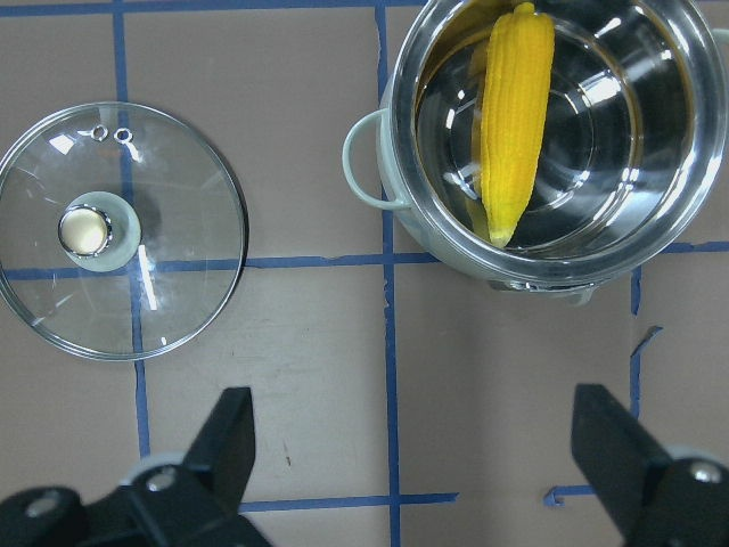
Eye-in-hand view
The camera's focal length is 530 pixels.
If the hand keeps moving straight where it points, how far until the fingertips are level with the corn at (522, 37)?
Around 0.284 m.
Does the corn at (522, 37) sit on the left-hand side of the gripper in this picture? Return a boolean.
False
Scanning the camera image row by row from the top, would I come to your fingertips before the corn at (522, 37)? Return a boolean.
False.
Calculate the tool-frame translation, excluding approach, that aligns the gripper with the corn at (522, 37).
Right: 0.094 m; up: 0.162 m.
